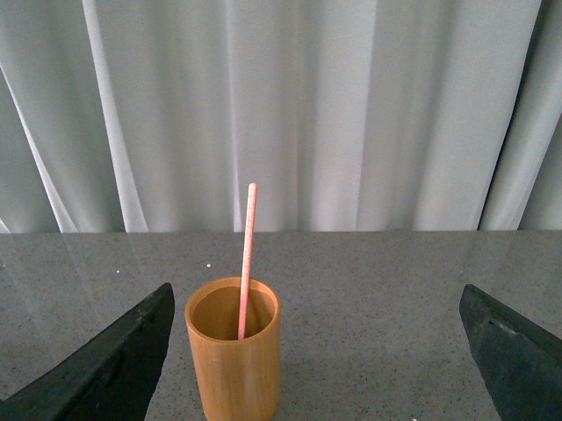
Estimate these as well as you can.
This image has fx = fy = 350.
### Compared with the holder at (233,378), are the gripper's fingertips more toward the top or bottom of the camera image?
Top

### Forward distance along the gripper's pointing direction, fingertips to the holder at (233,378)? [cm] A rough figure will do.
11 centimetres

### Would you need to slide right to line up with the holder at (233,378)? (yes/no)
No

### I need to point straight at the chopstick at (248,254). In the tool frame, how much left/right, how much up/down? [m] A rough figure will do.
0.04 metres to the left / 0.13 metres down

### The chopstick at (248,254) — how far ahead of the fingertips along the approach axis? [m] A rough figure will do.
0.19 metres

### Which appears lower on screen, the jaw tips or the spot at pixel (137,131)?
The jaw tips

